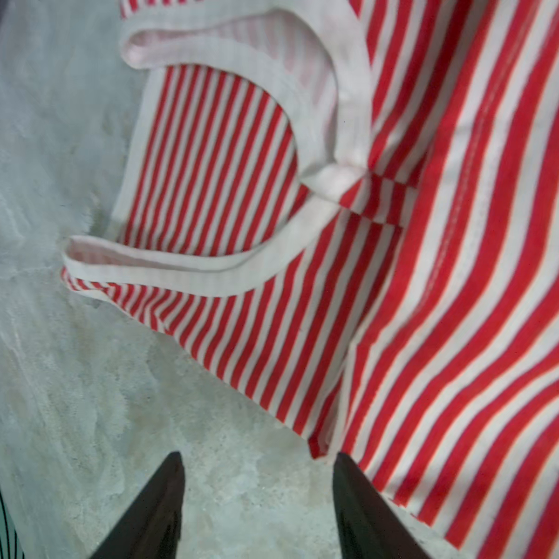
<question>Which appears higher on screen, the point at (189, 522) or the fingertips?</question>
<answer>The fingertips</answer>
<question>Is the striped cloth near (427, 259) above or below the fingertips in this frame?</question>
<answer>Above</answer>
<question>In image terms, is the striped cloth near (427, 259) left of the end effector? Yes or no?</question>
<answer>No</answer>
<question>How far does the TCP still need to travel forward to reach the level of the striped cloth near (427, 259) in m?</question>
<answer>~0.034 m</answer>
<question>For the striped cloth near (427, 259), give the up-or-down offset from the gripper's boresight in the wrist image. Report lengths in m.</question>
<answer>0.049 m up</answer>
